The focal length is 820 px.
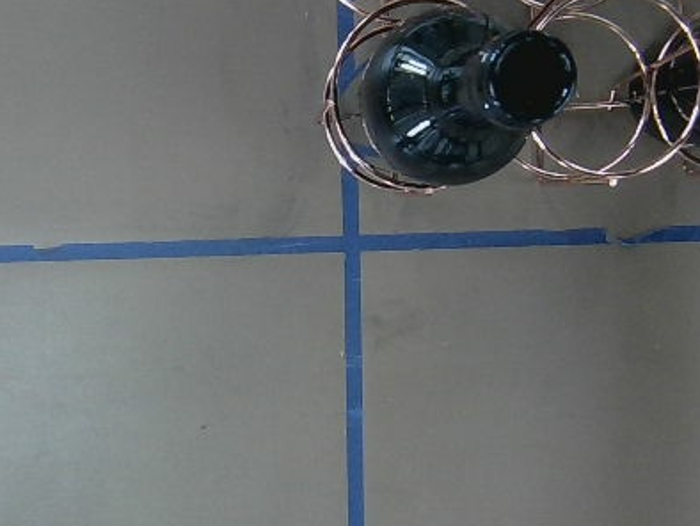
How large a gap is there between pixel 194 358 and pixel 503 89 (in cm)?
30.5

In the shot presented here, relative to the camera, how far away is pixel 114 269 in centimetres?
48.1

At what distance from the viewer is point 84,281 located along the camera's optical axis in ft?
1.575

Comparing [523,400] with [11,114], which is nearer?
[11,114]

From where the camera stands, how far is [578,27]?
494 millimetres

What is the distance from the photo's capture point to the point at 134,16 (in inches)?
18.56

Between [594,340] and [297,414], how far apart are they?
18.6cm

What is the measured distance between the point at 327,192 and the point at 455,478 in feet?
0.631

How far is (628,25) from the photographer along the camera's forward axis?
0.495 meters

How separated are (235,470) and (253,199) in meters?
0.165

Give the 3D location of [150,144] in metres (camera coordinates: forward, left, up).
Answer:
(0.478, 0.118, 0.070)

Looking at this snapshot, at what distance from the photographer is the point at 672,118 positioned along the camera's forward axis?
0.452m

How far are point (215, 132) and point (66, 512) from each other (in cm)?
24.9

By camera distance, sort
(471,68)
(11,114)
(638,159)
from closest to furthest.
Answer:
(471,68) < (11,114) < (638,159)

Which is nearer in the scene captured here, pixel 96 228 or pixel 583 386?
pixel 96 228

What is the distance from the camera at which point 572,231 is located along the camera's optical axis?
504 mm

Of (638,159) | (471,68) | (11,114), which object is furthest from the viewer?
(638,159)

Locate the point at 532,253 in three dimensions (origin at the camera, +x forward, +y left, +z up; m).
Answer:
(0.502, -0.109, 0.006)

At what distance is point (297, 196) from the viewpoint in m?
0.487

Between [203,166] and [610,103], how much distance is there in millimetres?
241

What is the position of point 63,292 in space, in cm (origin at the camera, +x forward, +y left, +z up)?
(48.0, 17.1, -1.7)

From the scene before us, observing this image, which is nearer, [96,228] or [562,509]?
[96,228]

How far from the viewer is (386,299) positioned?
1.630 ft
